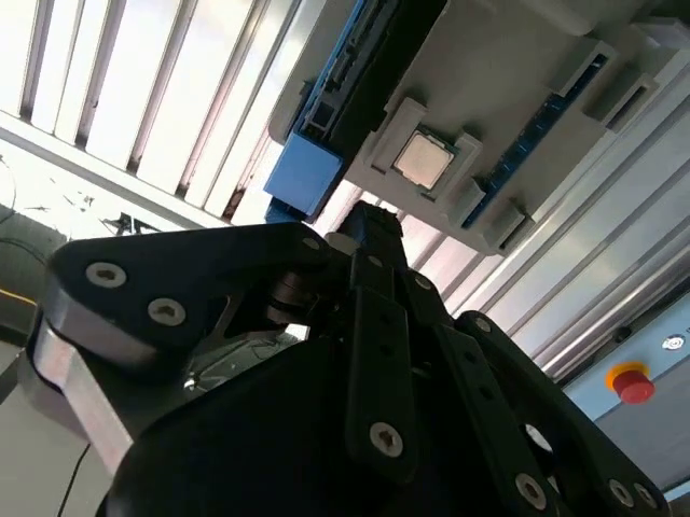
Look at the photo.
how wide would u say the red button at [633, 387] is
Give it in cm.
I'd put it at 2.8 centimeters.
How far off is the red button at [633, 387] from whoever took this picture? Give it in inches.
About 14.4 inches from the camera.
